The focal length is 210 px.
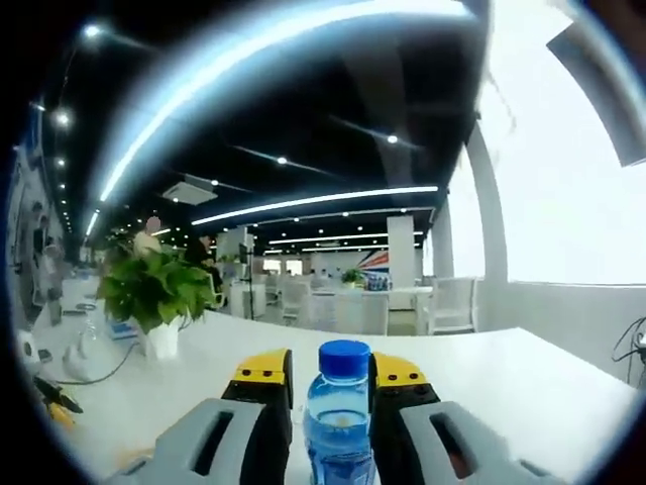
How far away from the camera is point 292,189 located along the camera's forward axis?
3844 millimetres

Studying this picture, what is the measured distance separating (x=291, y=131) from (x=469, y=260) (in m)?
3.001

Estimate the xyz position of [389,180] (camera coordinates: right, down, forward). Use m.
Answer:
(1.047, -1.230, 3.620)

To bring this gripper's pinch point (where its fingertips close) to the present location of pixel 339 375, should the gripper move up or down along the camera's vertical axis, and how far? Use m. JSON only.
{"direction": "down", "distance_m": 0.036}

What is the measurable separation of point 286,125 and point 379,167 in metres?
1.644

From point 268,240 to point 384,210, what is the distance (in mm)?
2818

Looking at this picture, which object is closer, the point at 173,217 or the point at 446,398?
the point at 446,398

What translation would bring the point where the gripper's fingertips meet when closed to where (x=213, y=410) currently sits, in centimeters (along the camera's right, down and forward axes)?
(-5.4, 0.3, -7.6)

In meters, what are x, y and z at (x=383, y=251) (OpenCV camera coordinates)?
(1.215, 0.059, 4.896)

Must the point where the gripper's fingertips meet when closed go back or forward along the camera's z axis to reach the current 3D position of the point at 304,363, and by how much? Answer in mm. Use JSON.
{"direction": "forward", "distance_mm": 440}

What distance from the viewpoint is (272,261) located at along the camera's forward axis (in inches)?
194.34

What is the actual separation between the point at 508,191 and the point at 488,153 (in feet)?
1.933

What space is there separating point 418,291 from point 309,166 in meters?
2.497

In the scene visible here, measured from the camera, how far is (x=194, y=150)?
8.157 ft

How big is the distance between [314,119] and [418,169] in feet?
6.411

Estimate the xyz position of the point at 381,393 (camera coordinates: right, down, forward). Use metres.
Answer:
(0.019, 0.055, 0.066)

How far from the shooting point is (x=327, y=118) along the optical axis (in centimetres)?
228.9

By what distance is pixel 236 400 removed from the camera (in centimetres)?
6.2

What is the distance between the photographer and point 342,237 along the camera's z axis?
4999 millimetres

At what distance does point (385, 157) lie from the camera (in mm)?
2995

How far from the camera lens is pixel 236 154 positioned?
277.4cm

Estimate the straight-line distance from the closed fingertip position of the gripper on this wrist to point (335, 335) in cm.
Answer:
82.0

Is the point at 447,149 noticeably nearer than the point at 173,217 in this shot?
Yes

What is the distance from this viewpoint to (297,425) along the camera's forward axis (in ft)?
0.876

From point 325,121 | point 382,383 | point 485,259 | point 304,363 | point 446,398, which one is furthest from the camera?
point 325,121

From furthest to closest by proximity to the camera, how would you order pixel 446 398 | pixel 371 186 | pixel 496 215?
pixel 371 186 > pixel 496 215 > pixel 446 398

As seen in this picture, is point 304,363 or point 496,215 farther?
point 496,215
